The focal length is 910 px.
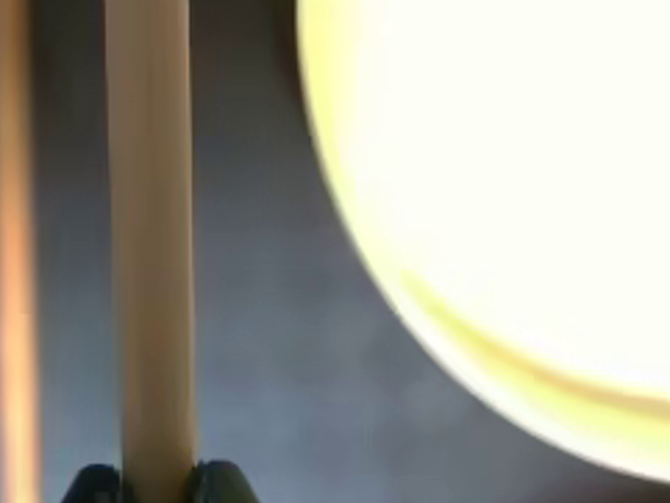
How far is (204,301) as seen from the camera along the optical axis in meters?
0.184

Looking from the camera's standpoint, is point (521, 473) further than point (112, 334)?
Yes

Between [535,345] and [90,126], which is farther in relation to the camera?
[535,345]

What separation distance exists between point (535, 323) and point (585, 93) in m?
0.048

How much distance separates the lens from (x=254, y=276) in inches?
7.34

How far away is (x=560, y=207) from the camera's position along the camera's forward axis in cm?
19.9

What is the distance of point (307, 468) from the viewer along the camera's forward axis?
0.193m

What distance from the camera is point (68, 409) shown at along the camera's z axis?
0.180m

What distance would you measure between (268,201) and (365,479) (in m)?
0.062

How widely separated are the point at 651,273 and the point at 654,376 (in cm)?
2.1

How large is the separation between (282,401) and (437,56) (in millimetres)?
77

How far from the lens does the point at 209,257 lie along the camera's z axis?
183mm

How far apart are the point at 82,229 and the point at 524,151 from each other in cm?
9.2

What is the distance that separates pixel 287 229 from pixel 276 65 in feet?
0.110

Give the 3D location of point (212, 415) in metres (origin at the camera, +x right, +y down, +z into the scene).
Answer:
(-0.026, 0.034, 0.187)

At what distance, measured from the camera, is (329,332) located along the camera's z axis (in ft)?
0.628

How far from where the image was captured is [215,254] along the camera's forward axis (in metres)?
0.184

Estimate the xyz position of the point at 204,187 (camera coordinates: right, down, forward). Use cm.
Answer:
(-2.7, -1.3, 18.2)

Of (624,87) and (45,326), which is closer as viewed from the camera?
(45,326)

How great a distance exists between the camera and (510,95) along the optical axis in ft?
0.636

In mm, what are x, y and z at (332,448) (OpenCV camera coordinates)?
(-2, 41, 194)
